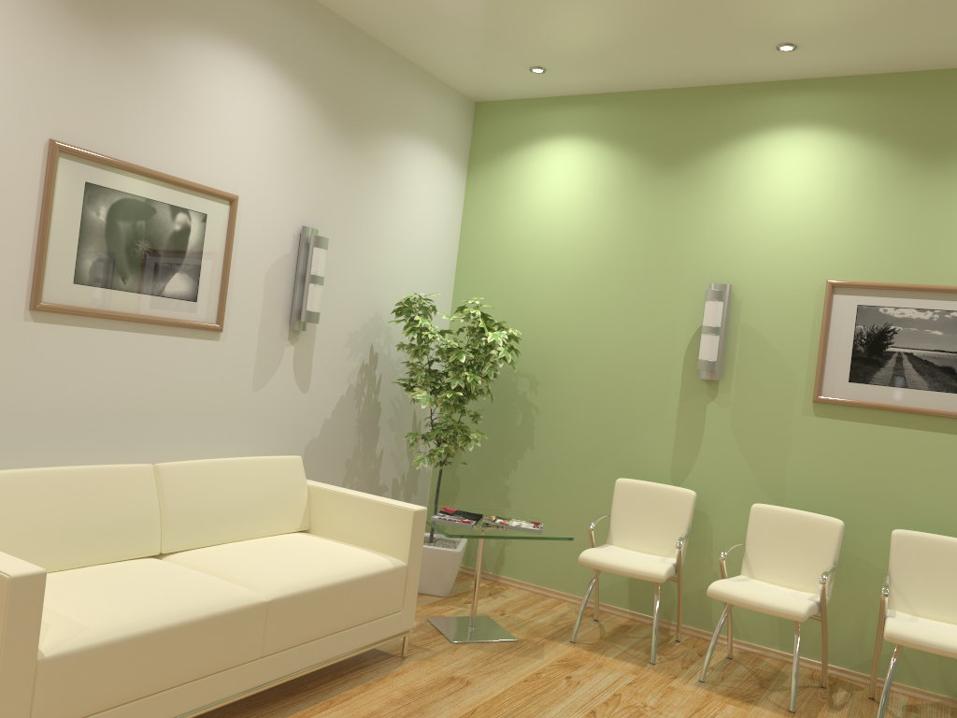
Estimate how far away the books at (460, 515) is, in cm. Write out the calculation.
Opposite edges: (435, 513), (482, 519)
Physical size ~ 26.0 cm
Size in pixels = sqrt((482 - 435)**2 + (519 - 513)**2) = 47 px
Focal length ~ 830 px
Distance = focal length * physical size / size in pixels = 830 * 26.0 / 47 = 459.1 cm
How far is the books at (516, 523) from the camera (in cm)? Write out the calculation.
Opposite edges: (482, 520), (542, 527)
Physical size ~ 33.7 cm
Size in pixels = sqrt((542 - 482)**2 + (527 - 520)**2) = 60 px
Distance = focal length * physical size / size in pixels = 830 * 33.7 / 60 = 466.2 cm
